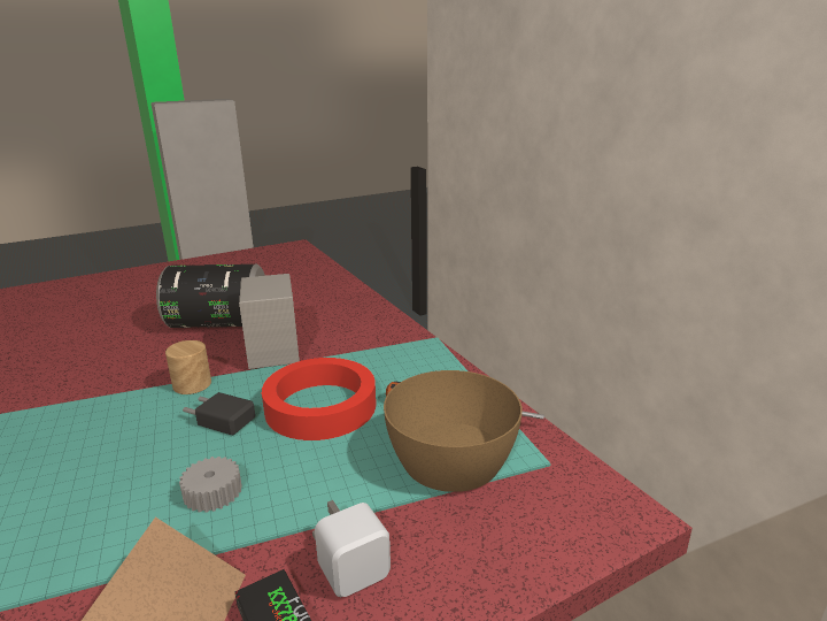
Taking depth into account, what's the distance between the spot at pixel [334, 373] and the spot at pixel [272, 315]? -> 88mm
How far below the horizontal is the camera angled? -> 24°
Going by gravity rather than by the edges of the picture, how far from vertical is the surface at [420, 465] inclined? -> 15°
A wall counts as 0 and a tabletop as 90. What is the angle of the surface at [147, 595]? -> 51°
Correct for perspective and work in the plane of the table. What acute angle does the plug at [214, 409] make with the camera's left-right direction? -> 24°
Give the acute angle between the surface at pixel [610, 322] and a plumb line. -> 0°
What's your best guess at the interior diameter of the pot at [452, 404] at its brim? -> 103mm
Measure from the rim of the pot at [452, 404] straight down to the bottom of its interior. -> 45mm
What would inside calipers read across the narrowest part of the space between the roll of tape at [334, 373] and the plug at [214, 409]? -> 8mm
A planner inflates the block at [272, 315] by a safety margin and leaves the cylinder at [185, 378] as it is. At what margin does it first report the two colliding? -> 38mm
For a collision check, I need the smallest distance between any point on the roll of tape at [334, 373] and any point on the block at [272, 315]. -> 39mm
